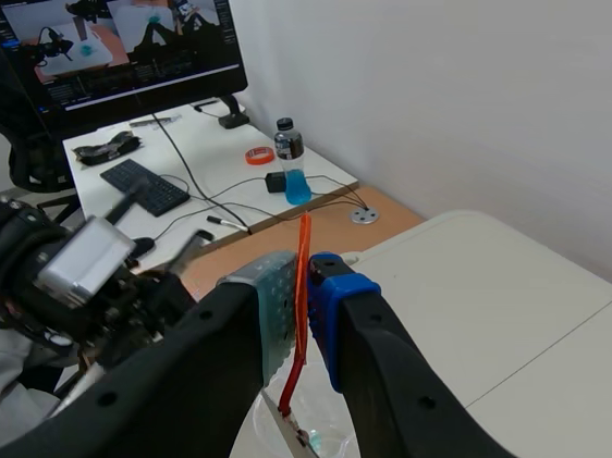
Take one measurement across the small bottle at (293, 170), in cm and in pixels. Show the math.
Physical span ≈ 23.1 cm
Edge pixels: (285, 117), (298, 203)
Span in the image = sqrt((298 - 285)^2 + (203 - 117)^2) = 87 px
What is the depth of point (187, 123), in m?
1.705
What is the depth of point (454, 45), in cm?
74.2
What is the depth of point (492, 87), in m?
0.712
